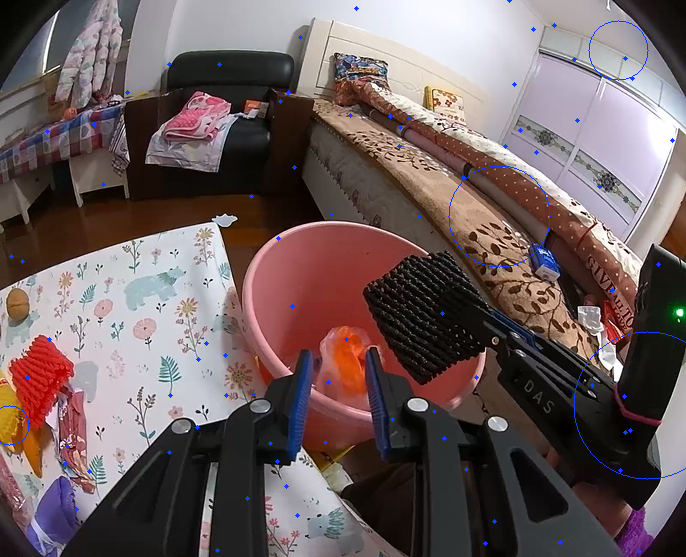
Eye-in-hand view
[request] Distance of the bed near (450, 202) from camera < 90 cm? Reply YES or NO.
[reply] YES.
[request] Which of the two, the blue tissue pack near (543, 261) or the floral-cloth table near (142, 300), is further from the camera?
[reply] The blue tissue pack.
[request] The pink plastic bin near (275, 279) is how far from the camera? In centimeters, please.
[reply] 24.6 cm.
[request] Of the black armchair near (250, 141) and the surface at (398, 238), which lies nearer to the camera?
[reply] The surface at (398, 238).
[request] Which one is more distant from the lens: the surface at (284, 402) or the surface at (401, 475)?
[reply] The surface at (401, 475).
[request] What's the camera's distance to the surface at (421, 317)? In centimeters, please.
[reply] 19.1 cm.
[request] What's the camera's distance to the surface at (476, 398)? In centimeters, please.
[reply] 43.6 cm.
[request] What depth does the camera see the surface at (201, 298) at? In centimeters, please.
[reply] 21.1 cm.
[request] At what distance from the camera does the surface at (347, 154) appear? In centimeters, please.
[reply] 83.7 cm.
